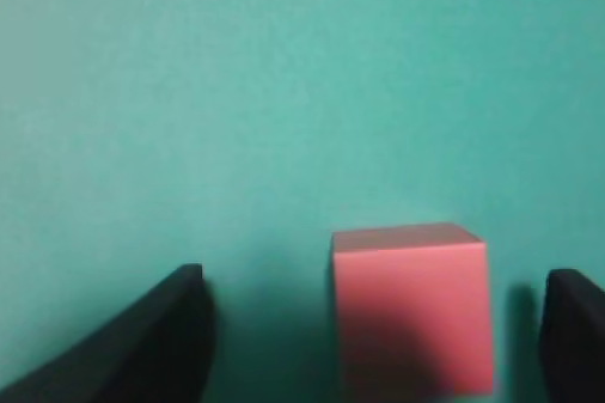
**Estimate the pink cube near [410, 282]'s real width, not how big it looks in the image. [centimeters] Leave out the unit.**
3.0

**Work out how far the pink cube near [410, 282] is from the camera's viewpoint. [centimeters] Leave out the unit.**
11.6

